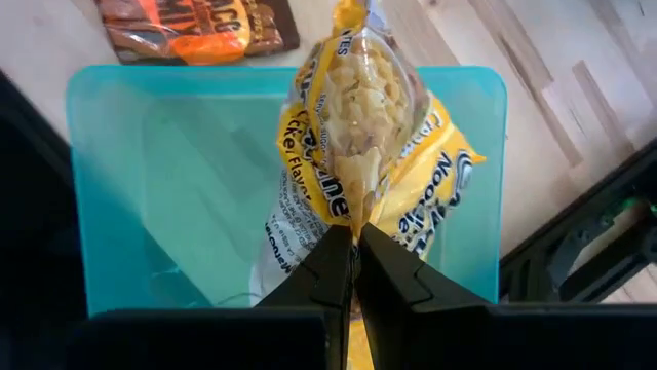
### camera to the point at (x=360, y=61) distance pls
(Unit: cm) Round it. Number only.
10

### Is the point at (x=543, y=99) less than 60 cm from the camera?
Yes.

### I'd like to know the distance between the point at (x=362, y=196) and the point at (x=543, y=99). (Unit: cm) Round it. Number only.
27

